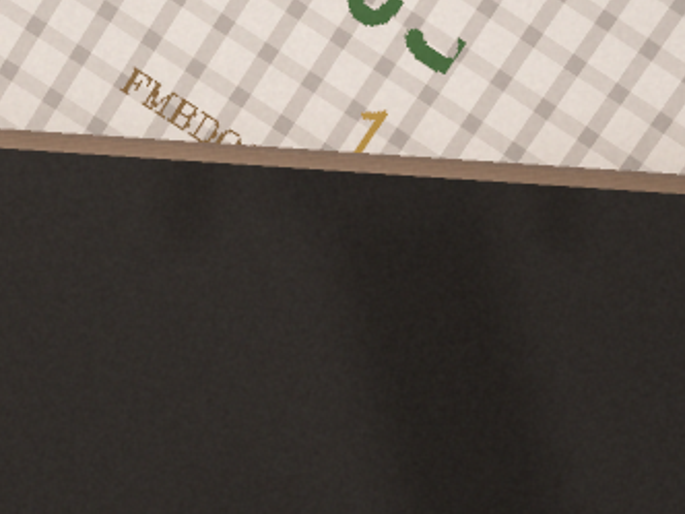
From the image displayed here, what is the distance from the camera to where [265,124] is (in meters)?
0.233

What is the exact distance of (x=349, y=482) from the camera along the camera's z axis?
23.7 cm

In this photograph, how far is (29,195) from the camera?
0.227 metres

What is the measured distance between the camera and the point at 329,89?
0.232 m

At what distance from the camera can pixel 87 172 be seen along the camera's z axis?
22.6 centimetres

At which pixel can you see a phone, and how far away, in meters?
(314, 389), 0.234 meters
